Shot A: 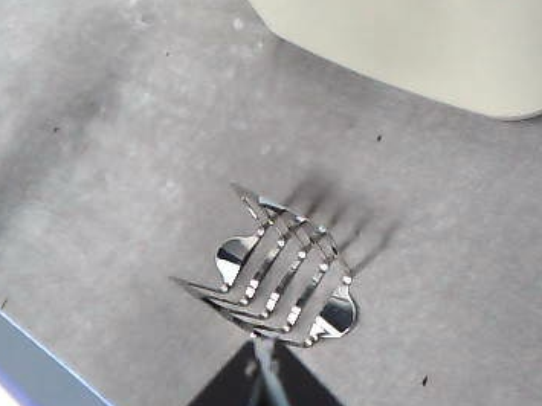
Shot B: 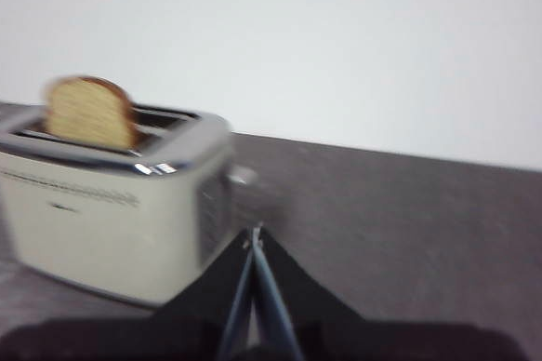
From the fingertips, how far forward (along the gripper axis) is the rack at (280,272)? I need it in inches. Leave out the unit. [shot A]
12.6
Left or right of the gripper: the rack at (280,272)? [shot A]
right
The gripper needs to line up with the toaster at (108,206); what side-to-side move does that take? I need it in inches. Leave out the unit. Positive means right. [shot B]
-5.4
